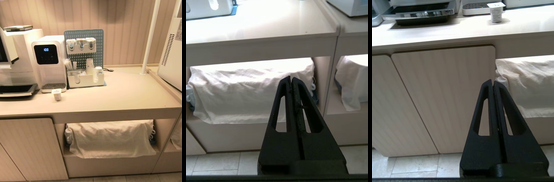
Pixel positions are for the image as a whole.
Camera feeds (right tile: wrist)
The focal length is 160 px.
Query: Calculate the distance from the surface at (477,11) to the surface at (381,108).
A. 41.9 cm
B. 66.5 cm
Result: B.
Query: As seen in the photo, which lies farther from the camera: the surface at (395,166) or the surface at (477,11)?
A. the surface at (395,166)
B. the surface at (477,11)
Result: A.
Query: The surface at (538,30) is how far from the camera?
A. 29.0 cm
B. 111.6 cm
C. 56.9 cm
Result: C.
